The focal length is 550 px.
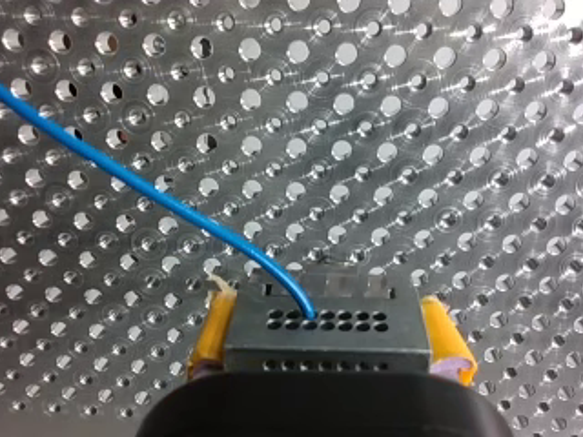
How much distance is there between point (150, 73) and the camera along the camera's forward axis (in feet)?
0.78

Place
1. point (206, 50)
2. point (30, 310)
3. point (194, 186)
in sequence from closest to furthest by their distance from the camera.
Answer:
1. point (206, 50)
2. point (194, 186)
3. point (30, 310)

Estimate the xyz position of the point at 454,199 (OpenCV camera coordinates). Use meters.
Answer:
(0.073, -0.009, 0.243)

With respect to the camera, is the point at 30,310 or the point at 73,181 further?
the point at 30,310

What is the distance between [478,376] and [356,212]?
0.11 meters

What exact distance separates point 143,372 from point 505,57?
0.23 meters

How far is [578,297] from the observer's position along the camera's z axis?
25.3 centimetres

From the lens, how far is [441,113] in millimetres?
231

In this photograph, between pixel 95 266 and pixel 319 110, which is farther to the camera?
pixel 95 266

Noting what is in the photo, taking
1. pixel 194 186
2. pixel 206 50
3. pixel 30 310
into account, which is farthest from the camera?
pixel 30 310

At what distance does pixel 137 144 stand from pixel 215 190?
3.9cm

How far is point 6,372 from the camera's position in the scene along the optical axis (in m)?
0.30

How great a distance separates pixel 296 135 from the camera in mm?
241

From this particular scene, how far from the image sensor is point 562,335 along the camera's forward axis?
0.26 meters

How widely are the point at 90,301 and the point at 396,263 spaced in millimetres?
153

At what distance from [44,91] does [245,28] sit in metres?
0.09

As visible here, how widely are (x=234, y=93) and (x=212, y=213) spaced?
0.185ft

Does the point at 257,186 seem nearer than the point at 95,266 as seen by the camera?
Yes

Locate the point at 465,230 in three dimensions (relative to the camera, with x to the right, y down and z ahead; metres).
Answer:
(0.080, 0.005, 0.247)

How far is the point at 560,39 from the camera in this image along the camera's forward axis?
0.712ft

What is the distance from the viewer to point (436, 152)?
23.7 cm

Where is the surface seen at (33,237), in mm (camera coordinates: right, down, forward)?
(-123, 9, 271)

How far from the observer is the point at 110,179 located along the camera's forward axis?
256 millimetres
